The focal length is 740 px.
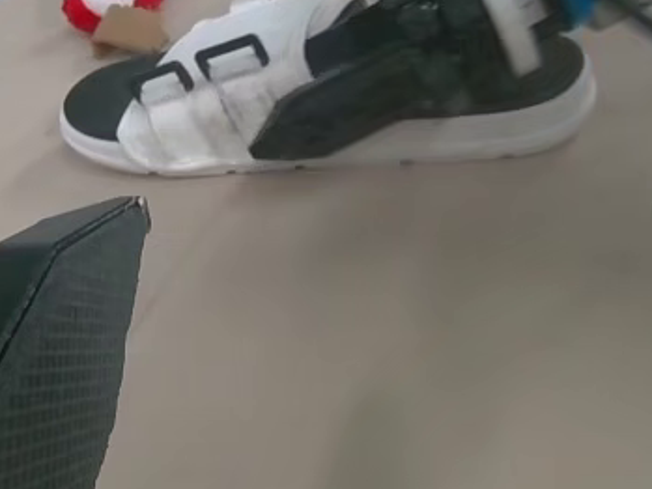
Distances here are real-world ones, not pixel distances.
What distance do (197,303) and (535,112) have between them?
0.152m

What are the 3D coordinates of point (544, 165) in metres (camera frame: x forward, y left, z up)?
(0.292, -0.088, 0.032)

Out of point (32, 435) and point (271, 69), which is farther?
point (271, 69)

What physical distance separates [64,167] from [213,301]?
0.145m

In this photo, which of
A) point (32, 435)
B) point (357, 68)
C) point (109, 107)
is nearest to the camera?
point (32, 435)

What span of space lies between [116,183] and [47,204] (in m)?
0.033

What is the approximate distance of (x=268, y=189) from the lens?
1.067 ft

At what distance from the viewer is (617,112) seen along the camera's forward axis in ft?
1.026

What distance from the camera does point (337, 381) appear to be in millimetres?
226

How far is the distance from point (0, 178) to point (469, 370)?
0.269 metres

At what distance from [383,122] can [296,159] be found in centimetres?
4.2

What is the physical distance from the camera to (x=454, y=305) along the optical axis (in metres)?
0.241

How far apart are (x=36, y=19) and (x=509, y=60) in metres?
0.461

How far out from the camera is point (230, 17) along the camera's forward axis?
329 millimetres

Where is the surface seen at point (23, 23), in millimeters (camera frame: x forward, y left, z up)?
(591, 247, 181)

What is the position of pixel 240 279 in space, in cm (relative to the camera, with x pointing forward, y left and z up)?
(27.5, 3.2, -1.2)

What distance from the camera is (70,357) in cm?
7.4

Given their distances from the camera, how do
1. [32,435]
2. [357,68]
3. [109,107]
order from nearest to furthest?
[32,435] < [357,68] < [109,107]

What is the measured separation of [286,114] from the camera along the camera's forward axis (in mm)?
288

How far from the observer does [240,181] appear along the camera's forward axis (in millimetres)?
335

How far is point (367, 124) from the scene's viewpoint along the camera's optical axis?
286mm

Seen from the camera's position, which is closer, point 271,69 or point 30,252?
point 30,252
